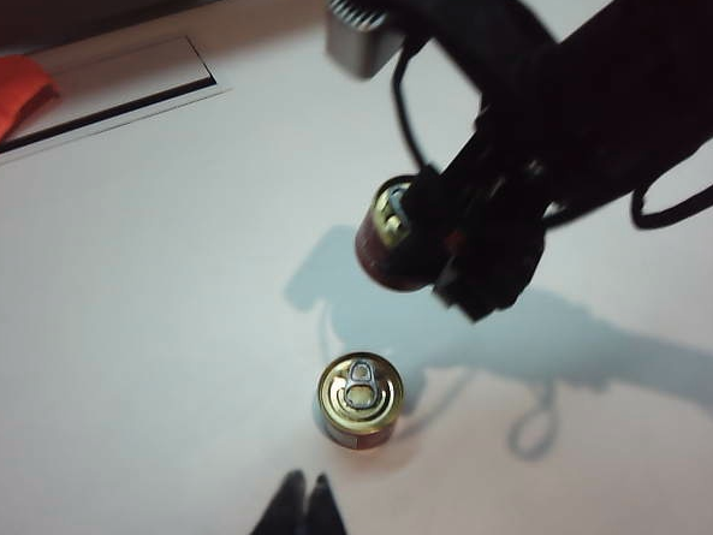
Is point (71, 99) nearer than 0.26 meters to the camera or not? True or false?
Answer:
false
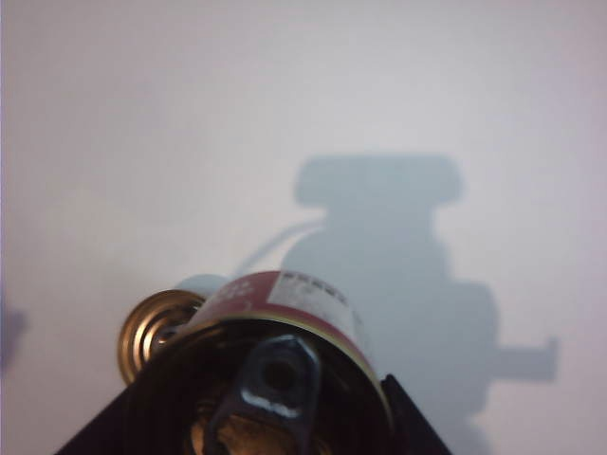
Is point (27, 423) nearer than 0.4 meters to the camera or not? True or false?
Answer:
true
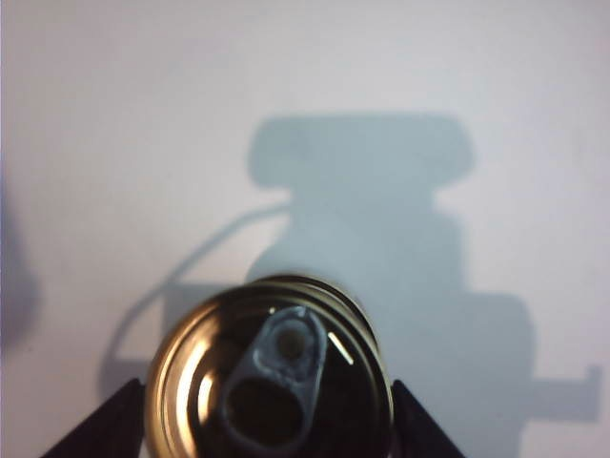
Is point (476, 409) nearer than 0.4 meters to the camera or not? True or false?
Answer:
true
